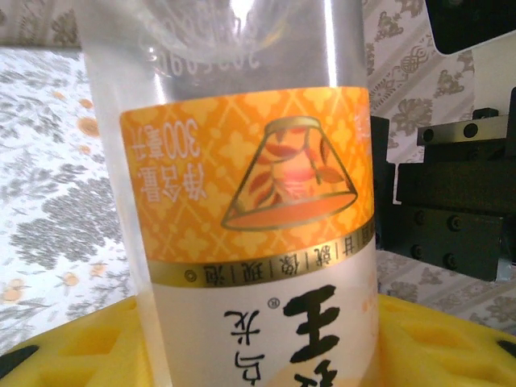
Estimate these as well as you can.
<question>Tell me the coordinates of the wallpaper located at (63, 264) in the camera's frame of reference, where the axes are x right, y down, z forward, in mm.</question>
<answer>(-201, 71, 316)</answer>
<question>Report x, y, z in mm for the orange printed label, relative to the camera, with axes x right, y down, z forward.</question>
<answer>(-1, -3, 48)</answer>
